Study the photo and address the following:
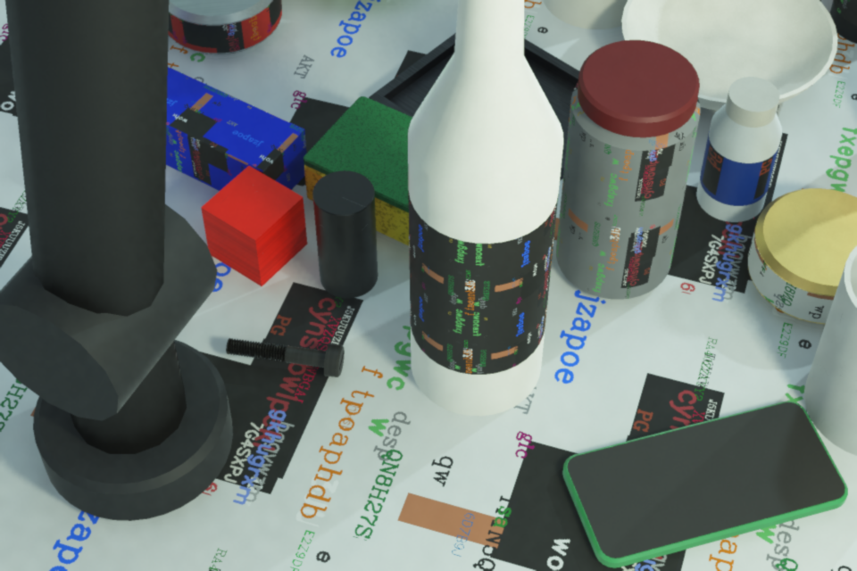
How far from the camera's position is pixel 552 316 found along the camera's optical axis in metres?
0.90

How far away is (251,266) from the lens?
90.6cm

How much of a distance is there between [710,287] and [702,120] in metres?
0.14

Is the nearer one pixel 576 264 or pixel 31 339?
pixel 31 339

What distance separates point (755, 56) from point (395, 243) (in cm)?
29.8

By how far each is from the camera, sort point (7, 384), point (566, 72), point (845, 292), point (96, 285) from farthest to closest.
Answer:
point (566, 72)
point (7, 384)
point (845, 292)
point (96, 285)

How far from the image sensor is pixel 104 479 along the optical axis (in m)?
0.79

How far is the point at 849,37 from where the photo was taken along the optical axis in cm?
105.4

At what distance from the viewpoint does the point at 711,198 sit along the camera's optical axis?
0.94 metres

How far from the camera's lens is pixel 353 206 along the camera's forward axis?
0.85 meters

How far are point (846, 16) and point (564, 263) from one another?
30.5 cm

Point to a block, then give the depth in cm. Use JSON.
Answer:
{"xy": [254, 225], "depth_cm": 88.9}

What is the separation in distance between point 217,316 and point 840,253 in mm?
371

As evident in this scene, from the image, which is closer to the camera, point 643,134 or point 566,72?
point 643,134

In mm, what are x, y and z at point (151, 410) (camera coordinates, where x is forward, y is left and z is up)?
(776, 143, -65)

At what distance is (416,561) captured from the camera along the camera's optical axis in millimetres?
796

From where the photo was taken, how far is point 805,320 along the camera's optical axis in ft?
2.93

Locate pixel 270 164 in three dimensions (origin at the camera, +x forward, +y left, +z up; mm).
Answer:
(926, 97, 74)

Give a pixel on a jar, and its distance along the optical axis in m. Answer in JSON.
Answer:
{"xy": [626, 168], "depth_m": 0.814}
